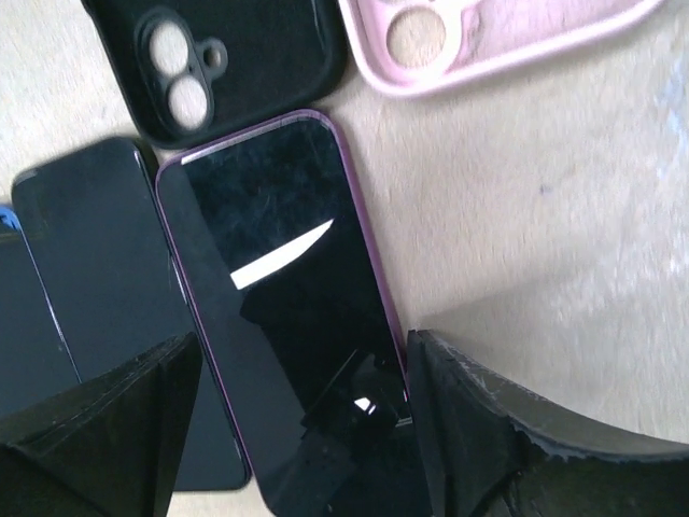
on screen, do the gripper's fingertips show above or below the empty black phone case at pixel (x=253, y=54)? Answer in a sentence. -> The gripper's fingertips appear below the empty black phone case at pixel (x=253, y=54) in the picture.
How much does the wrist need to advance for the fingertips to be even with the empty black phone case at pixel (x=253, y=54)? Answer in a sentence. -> Along the tool axis, the empty black phone case at pixel (x=253, y=54) sits beyond the tool tip by 6.0 centimeters.
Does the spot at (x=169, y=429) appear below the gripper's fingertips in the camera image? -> Yes.
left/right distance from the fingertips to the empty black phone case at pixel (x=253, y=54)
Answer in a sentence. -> In the left-right direction, the empty black phone case at pixel (x=253, y=54) is displaced from the claw by 1.5 centimeters to the left.
